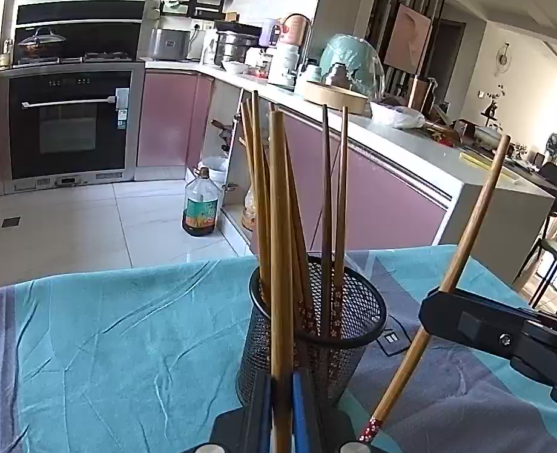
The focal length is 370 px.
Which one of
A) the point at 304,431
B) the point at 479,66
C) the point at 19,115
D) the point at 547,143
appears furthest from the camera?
the point at 547,143

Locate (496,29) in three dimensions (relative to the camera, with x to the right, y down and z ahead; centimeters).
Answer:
(272.2, -265.5, 369.5)

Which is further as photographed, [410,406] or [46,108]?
[46,108]

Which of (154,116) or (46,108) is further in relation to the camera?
(154,116)

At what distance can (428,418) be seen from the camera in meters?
0.26

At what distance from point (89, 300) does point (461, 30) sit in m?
4.77

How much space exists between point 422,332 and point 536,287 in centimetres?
303.8

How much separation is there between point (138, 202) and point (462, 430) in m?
2.09

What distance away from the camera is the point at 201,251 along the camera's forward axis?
1756 mm

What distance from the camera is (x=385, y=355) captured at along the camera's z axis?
323 mm

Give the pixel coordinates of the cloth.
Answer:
(32, 354)

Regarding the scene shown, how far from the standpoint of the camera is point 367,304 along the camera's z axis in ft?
0.80

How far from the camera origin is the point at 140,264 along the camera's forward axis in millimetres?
1567

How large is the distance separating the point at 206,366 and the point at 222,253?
4.995ft

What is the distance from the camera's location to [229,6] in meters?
2.47

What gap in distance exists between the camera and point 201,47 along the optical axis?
2267mm

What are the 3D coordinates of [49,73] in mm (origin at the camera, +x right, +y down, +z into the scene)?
(-1288, -932, 1717)

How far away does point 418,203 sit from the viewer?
809 mm
